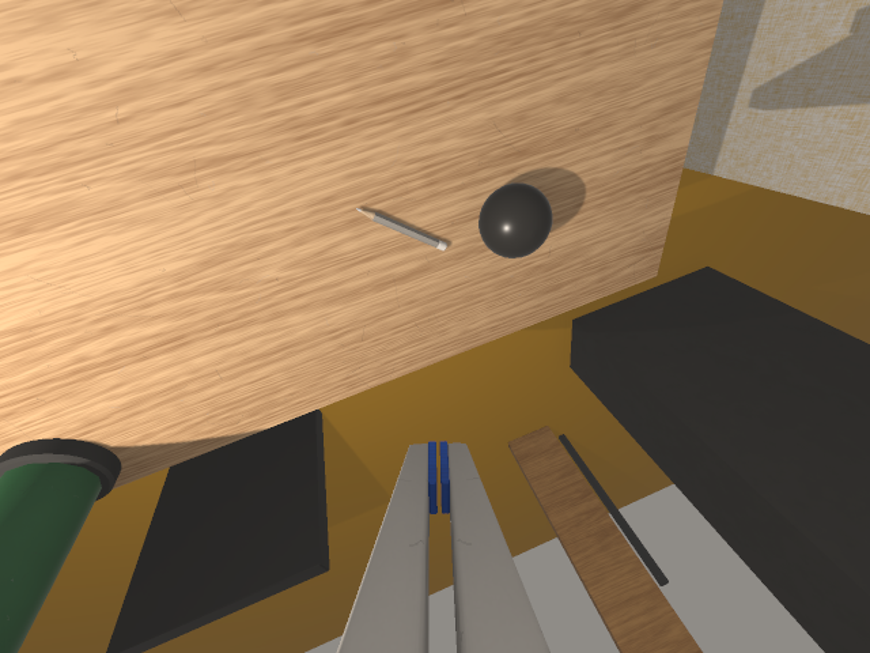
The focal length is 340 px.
> Quick check: fingertips to the pencil, along the approach axis, how far?
22.7 cm
> Calculate the end-effector-frame translation, excluding approach, that aligns the gripper with the pencil.
2.6 cm to the left, 3.5 cm up
> What do the fingertips have to move, sideways, up/down and forward/back, to reach the ball?
6.4 cm to the right, 4.5 cm up, 19.9 cm forward
> The gripper must shift which way to line up with the surface at column 485, row 290, left or right?
right
> What's the hand-relative offset to the surface at column 634, row 153?
19.2 cm to the right, 9.9 cm up, 28.6 cm forward
